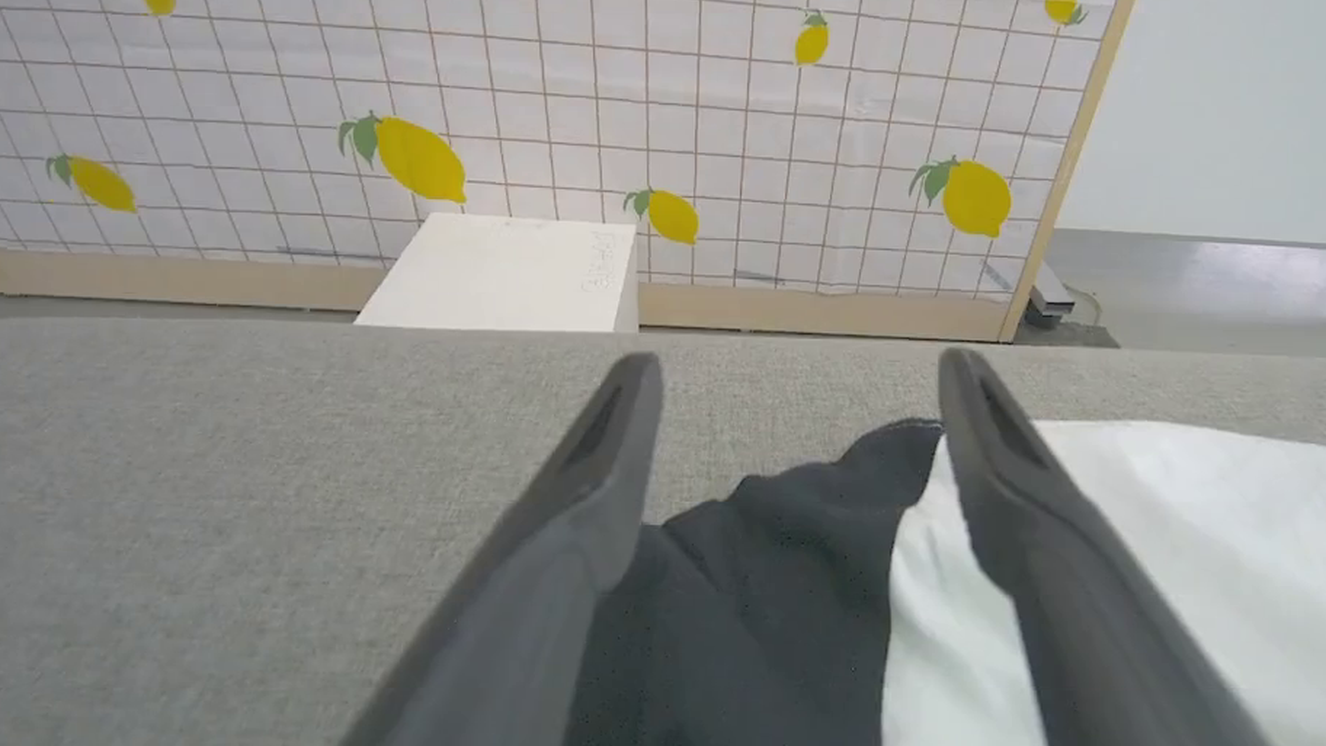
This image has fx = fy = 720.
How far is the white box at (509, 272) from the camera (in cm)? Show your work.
Actual size ≈ 23.7 cm
Endpoints: (390, 269), (634, 277)
Size in pixels = √((634 - 390)² + (277 - 269)²) = 244 px
Distance from the camera = focal length · actual size / size in pixels = 720 · 23.7 / 244 = 69.9 cm
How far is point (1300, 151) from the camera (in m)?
0.991
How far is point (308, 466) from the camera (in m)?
0.223
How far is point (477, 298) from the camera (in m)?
0.676
